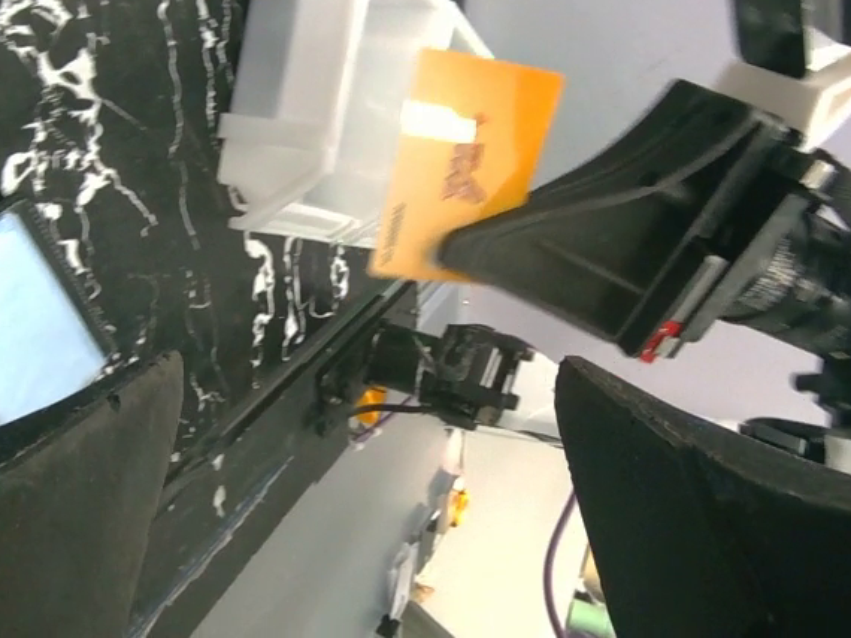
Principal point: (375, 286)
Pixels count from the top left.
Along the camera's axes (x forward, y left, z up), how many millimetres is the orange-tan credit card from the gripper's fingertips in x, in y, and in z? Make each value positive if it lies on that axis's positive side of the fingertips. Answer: (70, -39, 78)
